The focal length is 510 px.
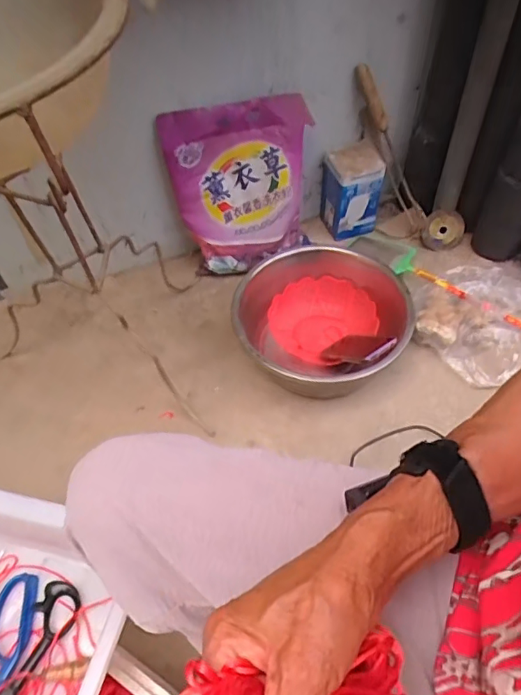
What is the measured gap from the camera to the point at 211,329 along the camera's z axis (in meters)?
1.049

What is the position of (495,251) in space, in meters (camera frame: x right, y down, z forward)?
(0.518, -0.212, 1.119)

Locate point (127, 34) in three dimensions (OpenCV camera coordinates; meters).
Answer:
(-0.225, -0.528, 0.855)

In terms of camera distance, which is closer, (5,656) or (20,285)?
(5,656)

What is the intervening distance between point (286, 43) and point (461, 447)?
2.805 ft

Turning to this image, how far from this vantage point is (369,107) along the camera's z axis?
100.6cm

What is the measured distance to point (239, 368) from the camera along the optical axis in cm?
99.0

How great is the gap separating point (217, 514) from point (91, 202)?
85.8 cm

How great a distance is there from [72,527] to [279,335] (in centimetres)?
66.9

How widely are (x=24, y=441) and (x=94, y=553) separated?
24.20 inches

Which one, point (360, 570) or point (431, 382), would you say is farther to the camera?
point (431, 382)

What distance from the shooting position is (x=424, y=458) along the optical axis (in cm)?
29.5

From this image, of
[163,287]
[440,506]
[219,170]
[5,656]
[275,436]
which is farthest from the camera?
[163,287]

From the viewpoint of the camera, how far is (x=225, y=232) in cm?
106.5

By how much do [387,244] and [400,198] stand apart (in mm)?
109

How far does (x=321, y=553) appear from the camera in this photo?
26.0 centimetres

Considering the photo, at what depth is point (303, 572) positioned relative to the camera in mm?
253

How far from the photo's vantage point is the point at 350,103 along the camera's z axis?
104.2 cm

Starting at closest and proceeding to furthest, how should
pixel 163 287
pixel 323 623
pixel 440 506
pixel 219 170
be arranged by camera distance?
pixel 323 623 → pixel 440 506 → pixel 219 170 → pixel 163 287

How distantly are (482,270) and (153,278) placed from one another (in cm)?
70.5

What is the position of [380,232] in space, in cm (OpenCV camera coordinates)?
(28.2, -27.1, 119.5)

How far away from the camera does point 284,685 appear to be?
0.223 m

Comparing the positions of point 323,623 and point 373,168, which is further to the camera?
point 373,168
